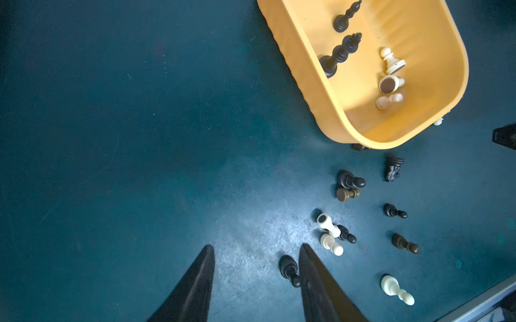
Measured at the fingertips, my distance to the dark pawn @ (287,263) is 13.4 centimetres.
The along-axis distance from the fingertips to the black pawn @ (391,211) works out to 11.4 centimetres.
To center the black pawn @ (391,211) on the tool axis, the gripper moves 17.4 centimetres right and 7.6 centimetres down.
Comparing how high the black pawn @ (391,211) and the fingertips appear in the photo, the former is higher.
